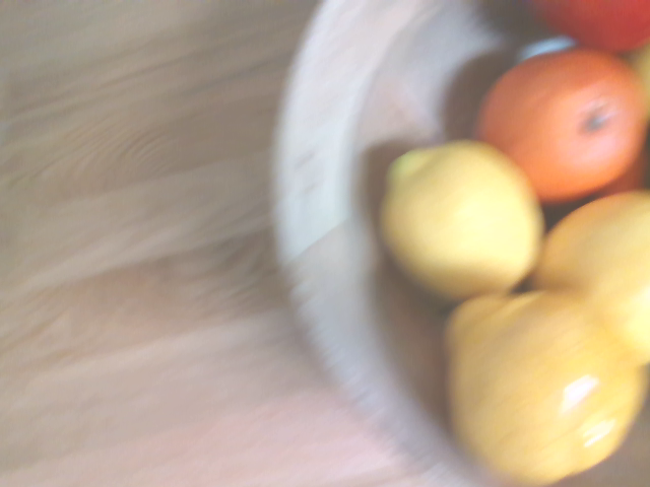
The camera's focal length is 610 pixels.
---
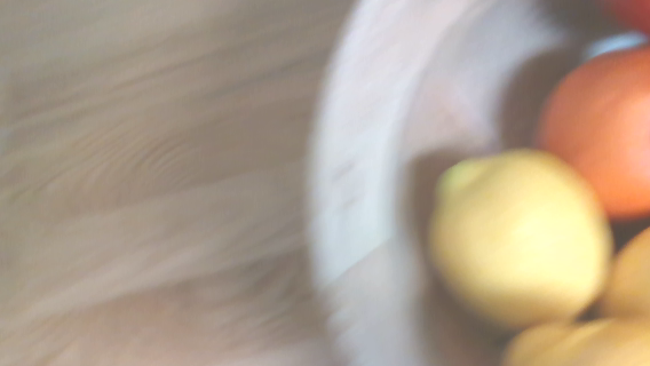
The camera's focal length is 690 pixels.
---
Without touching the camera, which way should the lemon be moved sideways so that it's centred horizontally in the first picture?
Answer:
left
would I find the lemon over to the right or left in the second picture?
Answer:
right
